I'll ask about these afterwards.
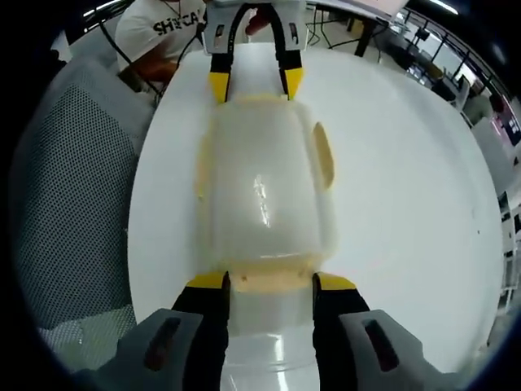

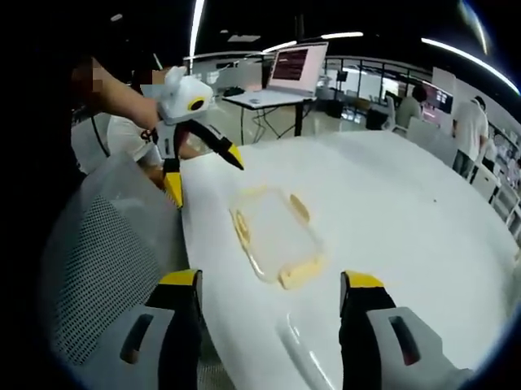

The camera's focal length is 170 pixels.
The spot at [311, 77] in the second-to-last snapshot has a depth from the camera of 22.0 cm.
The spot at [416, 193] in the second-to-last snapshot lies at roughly 15.9 cm from the camera.
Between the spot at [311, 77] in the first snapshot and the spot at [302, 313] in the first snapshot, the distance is 30.7 cm.
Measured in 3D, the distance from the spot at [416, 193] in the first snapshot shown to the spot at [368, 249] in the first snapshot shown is 11.2 cm.
